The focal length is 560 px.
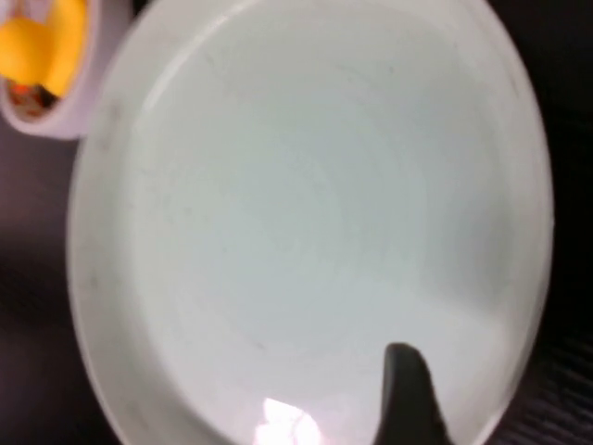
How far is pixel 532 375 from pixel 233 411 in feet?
0.372

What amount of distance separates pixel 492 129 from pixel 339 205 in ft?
0.180

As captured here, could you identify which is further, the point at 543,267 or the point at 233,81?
the point at 233,81

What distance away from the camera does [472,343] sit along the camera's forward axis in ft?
0.539

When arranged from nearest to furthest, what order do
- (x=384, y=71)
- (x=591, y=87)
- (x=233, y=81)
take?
(x=591, y=87)
(x=384, y=71)
(x=233, y=81)

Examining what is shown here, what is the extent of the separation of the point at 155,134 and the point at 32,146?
0.321ft

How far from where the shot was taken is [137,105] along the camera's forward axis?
25.2cm

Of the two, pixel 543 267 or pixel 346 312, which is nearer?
pixel 543 267

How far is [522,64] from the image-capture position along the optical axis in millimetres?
157

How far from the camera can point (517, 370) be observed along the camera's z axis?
0.156 metres

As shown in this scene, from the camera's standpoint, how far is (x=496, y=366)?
15.9cm

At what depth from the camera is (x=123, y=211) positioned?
0.260 m

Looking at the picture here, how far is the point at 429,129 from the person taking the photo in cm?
17.4

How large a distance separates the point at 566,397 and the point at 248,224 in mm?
121

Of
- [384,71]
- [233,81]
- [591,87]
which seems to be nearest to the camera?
[591,87]

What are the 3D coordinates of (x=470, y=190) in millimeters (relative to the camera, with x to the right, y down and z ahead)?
(52, -13, 166)

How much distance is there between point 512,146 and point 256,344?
0.114m

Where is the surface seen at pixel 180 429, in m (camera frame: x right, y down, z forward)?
(-0.046, 0.079, 0.229)

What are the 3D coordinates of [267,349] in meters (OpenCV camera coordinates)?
(-0.010, 0.043, 0.209)

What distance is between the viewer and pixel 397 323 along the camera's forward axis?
0.585ft

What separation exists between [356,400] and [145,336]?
0.352ft

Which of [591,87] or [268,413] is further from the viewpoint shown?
[268,413]

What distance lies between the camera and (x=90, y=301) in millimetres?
254
